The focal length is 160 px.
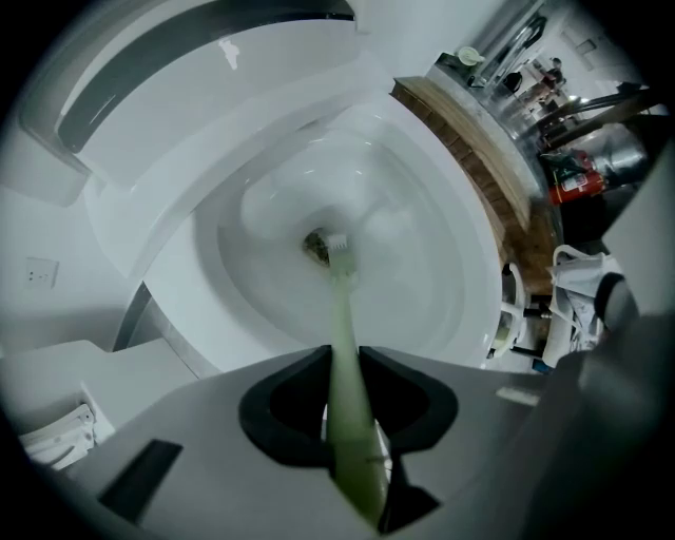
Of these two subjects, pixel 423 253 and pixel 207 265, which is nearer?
pixel 207 265

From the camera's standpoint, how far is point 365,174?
10.54 inches

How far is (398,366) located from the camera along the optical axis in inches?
2.71

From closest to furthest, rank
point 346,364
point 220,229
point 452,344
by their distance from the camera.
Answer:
point 346,364 → point 220,229 → point 452,344

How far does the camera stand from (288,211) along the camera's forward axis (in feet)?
0.937

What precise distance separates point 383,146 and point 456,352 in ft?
1.035

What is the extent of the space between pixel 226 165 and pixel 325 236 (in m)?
0.289

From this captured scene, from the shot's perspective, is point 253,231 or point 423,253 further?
point 423,253

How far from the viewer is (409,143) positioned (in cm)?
17.5

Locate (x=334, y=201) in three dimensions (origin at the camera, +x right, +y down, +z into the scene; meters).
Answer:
(-0.010, -0.138, 0.314)

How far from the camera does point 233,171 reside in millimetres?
121

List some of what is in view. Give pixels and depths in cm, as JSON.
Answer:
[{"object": "bowl", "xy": [422, 280], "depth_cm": 27.0}, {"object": "drain", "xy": [314, 246], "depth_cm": 39.2}, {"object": "brush", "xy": [347, 372], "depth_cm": 9.2}]

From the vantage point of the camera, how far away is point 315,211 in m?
0.324

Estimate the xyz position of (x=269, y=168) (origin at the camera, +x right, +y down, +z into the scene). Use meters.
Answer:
(-0.108, -0.155, 0.211)

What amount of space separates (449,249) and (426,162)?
13.2 cm

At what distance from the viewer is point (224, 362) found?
10.6cm

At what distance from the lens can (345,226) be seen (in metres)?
0.348

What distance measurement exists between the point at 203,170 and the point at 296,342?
17.6 cm
